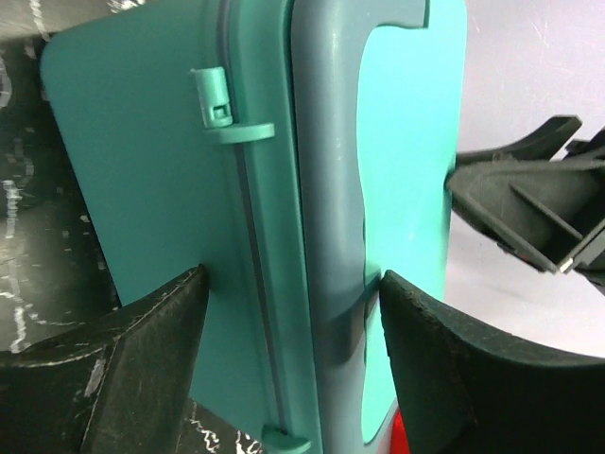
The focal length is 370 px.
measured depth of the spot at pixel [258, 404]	14.7 centimeters
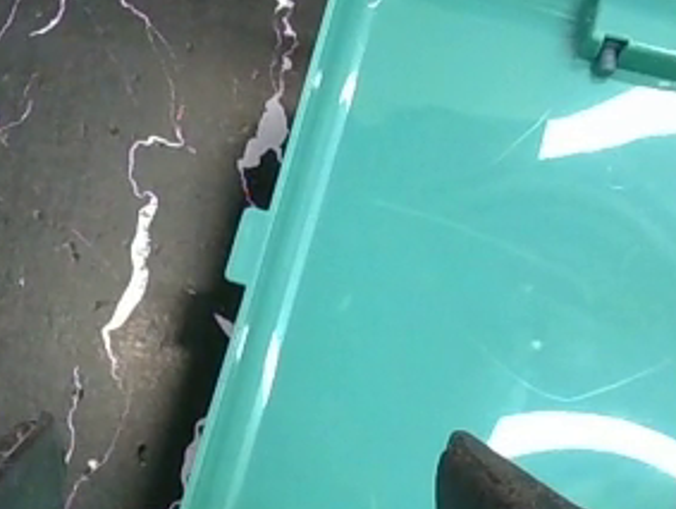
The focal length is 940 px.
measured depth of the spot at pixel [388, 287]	25.3 centimeters
